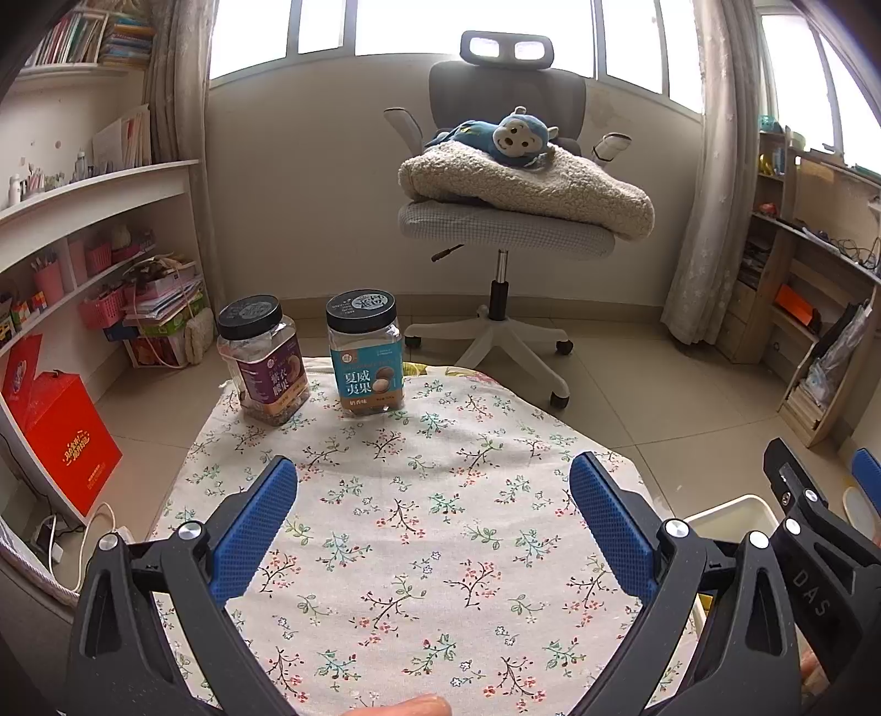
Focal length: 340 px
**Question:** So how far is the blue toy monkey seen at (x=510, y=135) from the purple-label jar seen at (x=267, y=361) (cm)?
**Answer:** 62

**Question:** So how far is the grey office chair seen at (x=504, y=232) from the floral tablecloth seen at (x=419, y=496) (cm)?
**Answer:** 50

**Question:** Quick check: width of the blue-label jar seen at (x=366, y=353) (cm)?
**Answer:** 9

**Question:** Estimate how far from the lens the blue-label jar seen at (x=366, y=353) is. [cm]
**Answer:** 42

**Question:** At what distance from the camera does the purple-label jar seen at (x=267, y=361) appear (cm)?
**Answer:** 40

